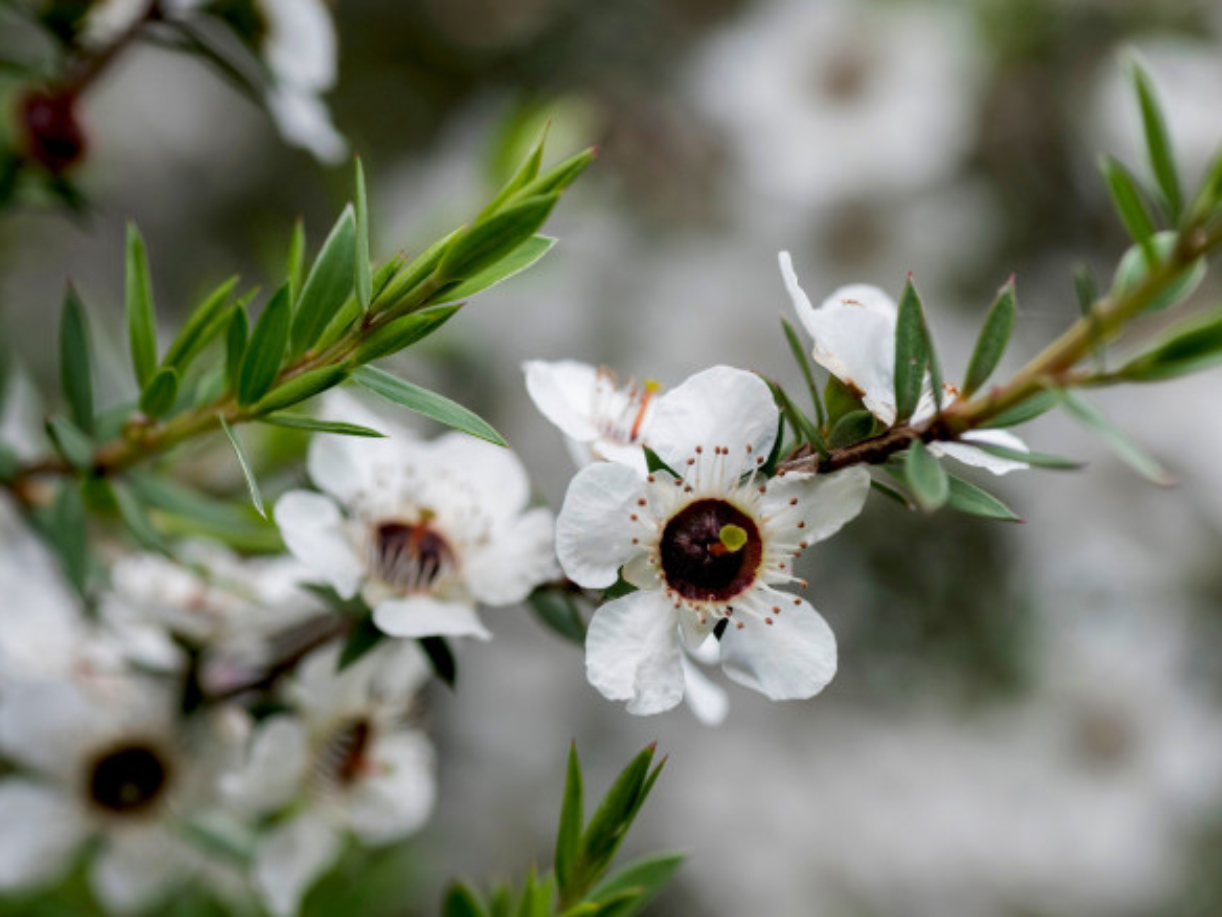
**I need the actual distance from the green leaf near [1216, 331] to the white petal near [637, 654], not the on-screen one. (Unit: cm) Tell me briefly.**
About 2.9 centimeters apart.

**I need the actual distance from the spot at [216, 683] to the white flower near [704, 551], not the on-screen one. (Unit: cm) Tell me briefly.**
About 3.1 centimeters apart.

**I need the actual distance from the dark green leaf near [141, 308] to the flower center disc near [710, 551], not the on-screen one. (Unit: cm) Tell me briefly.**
About 3.1 centimeters apart.

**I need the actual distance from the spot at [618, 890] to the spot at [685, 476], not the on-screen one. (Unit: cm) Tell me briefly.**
About 2.0 centimeters apart.

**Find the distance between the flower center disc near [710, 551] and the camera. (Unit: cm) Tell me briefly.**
Approximately 10.0 centimeters.

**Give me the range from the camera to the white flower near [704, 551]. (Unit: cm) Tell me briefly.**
Depth: 10.0 centimeters.

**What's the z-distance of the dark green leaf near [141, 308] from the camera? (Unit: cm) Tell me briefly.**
Approximately 10.7 centimeters.

